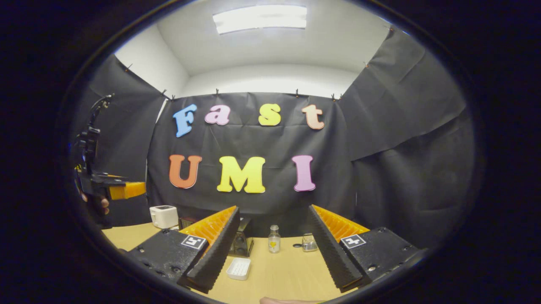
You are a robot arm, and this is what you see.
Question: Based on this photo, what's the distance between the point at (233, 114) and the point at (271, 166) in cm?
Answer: ~59.7 centimetres.

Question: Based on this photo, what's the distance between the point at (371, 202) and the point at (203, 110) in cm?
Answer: ~154.8 centimetres.

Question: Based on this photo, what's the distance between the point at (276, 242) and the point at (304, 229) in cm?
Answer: ~37.6 centimetres.

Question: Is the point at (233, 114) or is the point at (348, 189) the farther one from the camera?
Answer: The point at (233, 114).

